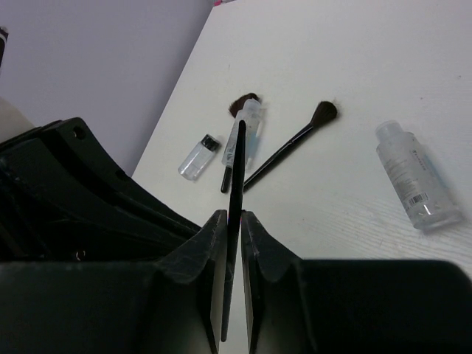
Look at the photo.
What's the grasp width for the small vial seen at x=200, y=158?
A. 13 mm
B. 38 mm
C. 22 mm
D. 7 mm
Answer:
B.
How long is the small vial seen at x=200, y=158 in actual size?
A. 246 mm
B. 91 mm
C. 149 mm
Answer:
B.
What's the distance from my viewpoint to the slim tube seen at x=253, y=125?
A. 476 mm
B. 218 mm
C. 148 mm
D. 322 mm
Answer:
A.
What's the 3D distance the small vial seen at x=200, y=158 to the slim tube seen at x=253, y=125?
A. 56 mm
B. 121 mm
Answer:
B.
